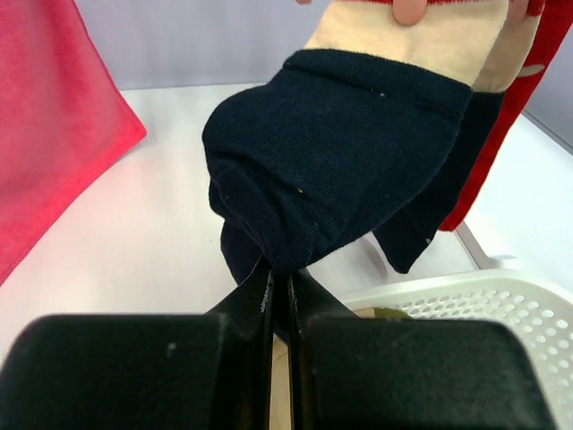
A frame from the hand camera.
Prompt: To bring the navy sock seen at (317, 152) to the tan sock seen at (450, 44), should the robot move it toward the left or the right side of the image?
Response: right

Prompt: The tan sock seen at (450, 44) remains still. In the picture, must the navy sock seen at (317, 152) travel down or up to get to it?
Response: up

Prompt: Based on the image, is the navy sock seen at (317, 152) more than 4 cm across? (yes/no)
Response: yes

